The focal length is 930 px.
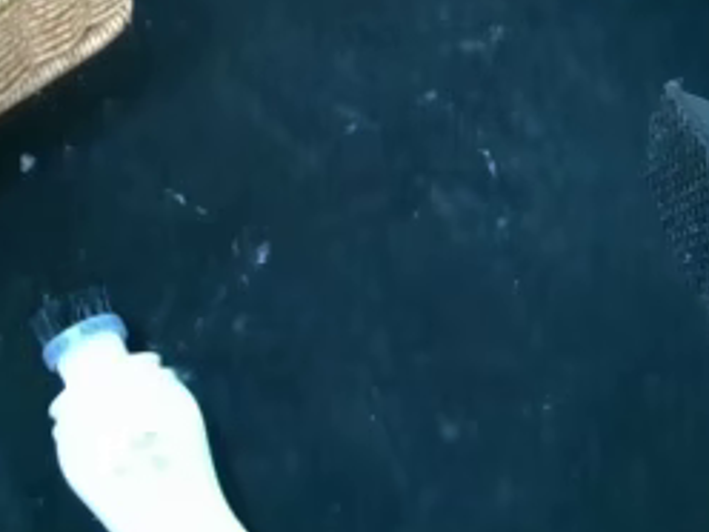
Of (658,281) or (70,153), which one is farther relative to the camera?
(658,281)

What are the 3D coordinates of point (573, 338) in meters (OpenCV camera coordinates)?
(0.077, 0.025, 0.352)

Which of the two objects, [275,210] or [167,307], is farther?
[275,210]

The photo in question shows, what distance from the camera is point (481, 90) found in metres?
0.386

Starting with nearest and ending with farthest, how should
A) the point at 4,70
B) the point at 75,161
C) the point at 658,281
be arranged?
the point at 4,70 → the point at 75,161 → the point at 658,281

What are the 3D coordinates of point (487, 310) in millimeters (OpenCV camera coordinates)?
(46, 15, 346)

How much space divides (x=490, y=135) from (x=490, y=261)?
0.181 ft

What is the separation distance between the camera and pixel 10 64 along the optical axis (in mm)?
304

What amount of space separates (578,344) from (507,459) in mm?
53

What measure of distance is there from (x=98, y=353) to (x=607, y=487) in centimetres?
17.6

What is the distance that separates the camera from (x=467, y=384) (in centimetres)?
33.3

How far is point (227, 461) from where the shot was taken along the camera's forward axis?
11.80 inches

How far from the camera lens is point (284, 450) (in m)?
0.306

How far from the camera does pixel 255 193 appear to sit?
13.36 inches

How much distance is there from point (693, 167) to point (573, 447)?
23.3cm

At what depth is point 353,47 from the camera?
1.239 ft

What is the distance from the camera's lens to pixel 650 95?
1.341ft

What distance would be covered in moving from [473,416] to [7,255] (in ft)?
0.550

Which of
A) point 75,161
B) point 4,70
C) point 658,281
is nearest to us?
point 4,70

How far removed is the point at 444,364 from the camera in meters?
0.334

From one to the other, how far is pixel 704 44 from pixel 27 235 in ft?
1.012

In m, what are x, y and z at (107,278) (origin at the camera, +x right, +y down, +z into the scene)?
(-0.085, 0.004, 0.311)
